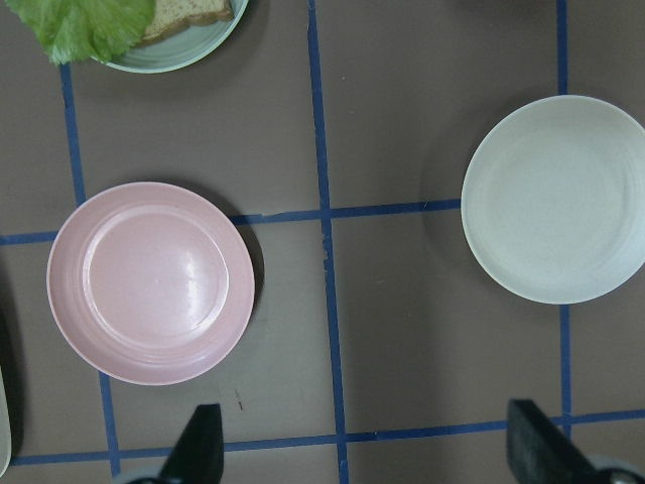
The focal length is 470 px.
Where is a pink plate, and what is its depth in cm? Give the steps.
Pixel: (151, 286)
Endpoints: (47, 283), (253, 283)
Span in pixels = 253 - 47 = 206 px
Actual span ~ 20.6 cm
Distance from the camera = focal length * actual span / span in pixels = 470 * 20.6 / 206 = 47.0 cm
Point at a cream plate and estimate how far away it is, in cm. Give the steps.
Pixel: (554, 192)
Endpoints: (553, 97), (553, 303)
Span in pixels = 303 - 97 = 206 px
Actual span ~ 20.2 cm
Distance from the camera = focal length * actual span / span in pixels = 470 * 20.2 / 206 = 46.1 cm
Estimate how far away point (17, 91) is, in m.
0.46
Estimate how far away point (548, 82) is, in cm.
46.4
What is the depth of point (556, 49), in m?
0.46
